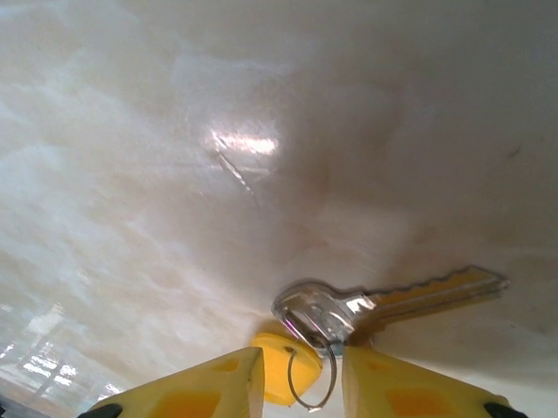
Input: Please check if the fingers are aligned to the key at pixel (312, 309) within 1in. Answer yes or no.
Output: Yes
